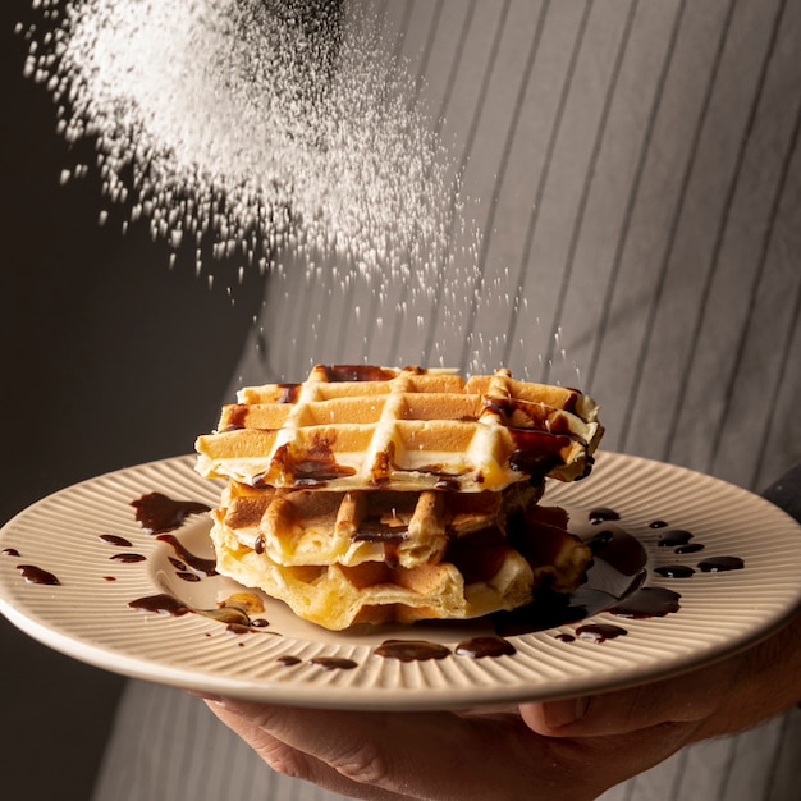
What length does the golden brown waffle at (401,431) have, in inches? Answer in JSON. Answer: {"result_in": 5.2}
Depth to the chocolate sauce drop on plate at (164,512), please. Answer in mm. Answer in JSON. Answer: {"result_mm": 591}
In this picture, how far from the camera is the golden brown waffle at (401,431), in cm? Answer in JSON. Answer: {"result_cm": 53.5}
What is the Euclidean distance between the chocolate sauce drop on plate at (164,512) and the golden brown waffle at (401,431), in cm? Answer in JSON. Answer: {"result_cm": 10.6}
